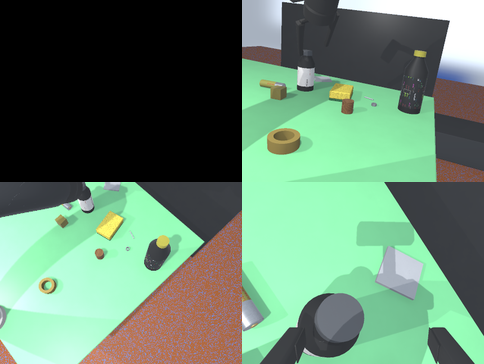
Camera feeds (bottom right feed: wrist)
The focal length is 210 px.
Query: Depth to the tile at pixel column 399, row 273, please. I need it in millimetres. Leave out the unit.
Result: 291
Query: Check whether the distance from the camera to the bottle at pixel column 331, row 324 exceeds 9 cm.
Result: yes
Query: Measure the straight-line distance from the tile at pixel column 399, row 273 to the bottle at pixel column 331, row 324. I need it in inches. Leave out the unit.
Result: 7.1
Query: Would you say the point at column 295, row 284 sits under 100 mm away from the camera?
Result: no
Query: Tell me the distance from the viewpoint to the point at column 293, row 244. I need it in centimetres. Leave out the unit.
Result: 26.1
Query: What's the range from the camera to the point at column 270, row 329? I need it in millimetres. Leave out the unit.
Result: 221
